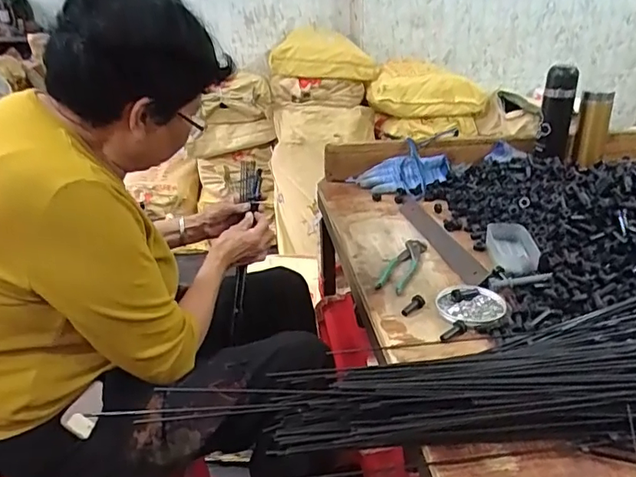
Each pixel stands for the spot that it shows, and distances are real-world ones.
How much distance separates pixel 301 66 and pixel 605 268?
5.617 feet

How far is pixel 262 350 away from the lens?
798 millimetres

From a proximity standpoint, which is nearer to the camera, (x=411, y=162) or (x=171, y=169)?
(x=411, y=162)

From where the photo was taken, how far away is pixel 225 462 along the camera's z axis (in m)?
1.365

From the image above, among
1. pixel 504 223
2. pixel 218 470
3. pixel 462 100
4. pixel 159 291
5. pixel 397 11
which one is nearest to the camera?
pixel 159 291

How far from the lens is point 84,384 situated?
736 millimetres

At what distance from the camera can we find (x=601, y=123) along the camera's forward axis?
3.626 ft

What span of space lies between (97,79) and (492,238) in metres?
0.633

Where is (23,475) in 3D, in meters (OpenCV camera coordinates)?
(-0.424, 0.341, 0.767)

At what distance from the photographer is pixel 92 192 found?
0.615 metres

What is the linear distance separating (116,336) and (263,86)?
1584 millimetres

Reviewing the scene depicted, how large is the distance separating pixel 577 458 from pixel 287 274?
660 mm

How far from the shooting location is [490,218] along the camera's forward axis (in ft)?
3.077

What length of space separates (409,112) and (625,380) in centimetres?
168.2

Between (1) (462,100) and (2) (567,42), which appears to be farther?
(2) (567,42)

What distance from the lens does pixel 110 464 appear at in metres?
0.749

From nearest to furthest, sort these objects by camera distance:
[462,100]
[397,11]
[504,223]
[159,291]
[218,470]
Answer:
[159,291]
[504,223]
[218,470]
[462,100]
[397,11]

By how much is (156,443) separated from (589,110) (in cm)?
101.8

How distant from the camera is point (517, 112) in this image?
198.5 cm

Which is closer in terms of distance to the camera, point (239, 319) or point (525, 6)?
point (239, 319)

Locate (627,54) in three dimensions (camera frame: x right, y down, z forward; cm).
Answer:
(142.8, -85.0, 245.4)

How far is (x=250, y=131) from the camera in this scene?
2.188m

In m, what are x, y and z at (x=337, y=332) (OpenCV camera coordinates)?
(0.042, 0.200, 1.133)
